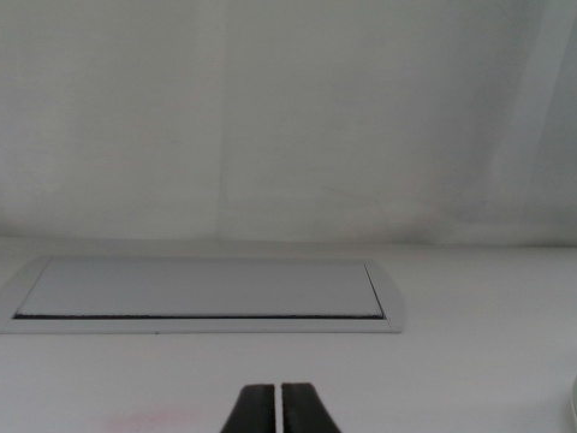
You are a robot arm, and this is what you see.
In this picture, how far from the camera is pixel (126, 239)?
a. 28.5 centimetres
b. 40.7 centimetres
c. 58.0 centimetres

c. 58.0 centimetres

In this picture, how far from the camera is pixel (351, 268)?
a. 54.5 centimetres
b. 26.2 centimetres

a. 54.5 centimetres

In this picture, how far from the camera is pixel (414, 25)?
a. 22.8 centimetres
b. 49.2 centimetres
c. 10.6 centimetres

b. 49.2 centimetres

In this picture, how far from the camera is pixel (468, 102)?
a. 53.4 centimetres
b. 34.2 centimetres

a. 53.4 centimetres

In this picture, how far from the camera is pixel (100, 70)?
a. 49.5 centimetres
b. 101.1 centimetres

a. 49.5 centimetres

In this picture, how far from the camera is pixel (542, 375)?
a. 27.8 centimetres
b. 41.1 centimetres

b. 41.1 centimetres

